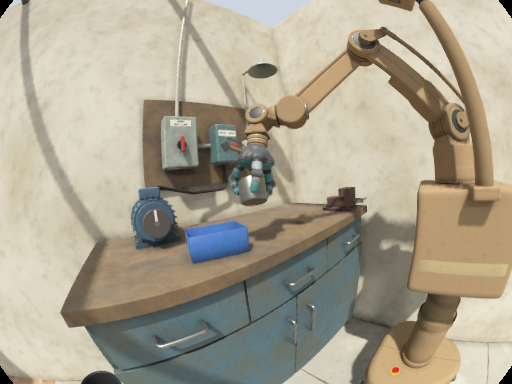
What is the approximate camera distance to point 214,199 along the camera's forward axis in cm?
97.7

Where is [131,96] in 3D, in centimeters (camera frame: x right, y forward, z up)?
(-60.5, 68.1, 46.4)

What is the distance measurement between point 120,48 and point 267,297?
1314 mm

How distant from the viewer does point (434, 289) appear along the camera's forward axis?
0.28 metres

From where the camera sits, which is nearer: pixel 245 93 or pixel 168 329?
pixel 168 329

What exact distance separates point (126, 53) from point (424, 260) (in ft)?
4.81

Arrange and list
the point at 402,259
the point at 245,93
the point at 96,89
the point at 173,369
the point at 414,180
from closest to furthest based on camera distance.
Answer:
the point at 173,369
the point at 96,89
the point at 414,180
the point at 402,259
the point at 245,93

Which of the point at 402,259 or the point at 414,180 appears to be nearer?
the point at 414,180

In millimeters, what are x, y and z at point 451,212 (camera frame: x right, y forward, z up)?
(450, 257, -47)

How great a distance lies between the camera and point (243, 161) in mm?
473

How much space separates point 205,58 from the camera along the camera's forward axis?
915 millimetres

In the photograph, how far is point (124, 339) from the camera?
0.766ft

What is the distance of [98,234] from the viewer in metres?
0.60

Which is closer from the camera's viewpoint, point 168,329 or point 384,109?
point 168,329

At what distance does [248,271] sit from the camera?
41.1cm

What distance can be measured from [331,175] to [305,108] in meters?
0.78

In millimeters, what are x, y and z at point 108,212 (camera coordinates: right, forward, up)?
(-651, 640, -90)

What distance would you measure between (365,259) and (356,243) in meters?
0.23

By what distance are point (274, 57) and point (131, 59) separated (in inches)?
44.12

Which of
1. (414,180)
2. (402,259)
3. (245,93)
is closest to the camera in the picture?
(414,180)

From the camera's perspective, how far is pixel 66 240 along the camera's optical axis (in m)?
0.49

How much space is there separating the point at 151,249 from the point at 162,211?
0.14 meters

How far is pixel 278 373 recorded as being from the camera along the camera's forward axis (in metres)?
0.52
